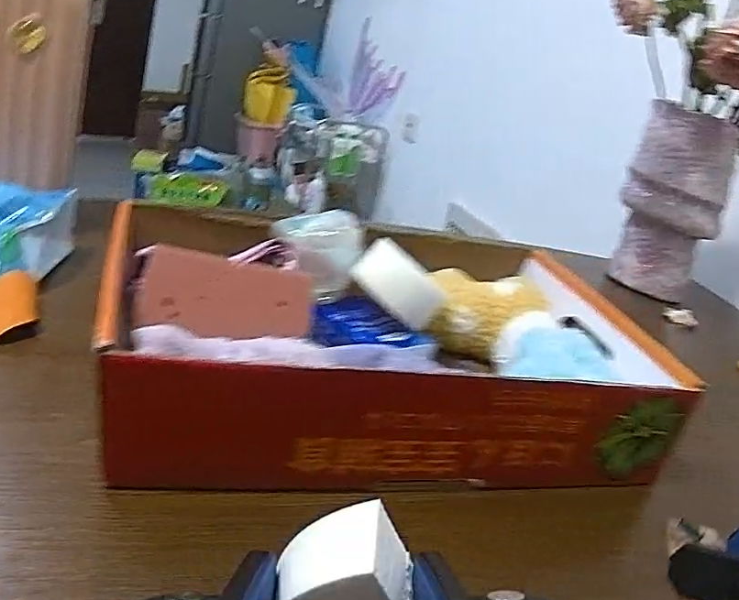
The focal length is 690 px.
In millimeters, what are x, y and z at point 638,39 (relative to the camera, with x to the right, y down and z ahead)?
(511, -514, 1183)

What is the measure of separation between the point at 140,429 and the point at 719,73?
2.034 ft

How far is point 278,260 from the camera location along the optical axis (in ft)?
1.445

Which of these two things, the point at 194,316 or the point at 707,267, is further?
the point at 707,267

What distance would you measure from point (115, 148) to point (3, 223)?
13.625 feet

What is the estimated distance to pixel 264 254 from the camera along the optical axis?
43.3 centimetres

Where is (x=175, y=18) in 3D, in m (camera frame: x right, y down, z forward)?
(-1.310, -1.994, 4.365)

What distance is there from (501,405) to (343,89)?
8.418ft

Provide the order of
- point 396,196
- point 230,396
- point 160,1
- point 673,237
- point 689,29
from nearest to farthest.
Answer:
point 230,396, point 689,29, point 673,237, point 396,196, point 160,1

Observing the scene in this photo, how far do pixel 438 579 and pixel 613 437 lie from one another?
26.6 centimetres

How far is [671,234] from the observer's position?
780 mm

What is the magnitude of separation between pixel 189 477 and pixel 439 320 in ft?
0.767

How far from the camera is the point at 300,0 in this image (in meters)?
2.967

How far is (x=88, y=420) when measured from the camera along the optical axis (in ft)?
1.084

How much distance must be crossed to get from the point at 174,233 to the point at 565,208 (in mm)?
1071

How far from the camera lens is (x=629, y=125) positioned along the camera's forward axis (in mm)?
1211

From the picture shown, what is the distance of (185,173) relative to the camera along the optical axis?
2.919m

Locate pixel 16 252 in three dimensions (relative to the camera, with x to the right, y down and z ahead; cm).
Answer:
(-24.5, -4.0, 43.5)

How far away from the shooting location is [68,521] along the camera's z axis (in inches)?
10.27

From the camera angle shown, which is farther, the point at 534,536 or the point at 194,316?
the point at 194,316

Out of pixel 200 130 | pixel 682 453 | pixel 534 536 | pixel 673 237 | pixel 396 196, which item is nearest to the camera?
pixel 534 536

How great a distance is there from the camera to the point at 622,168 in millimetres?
1226

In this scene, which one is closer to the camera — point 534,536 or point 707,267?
point 534,536
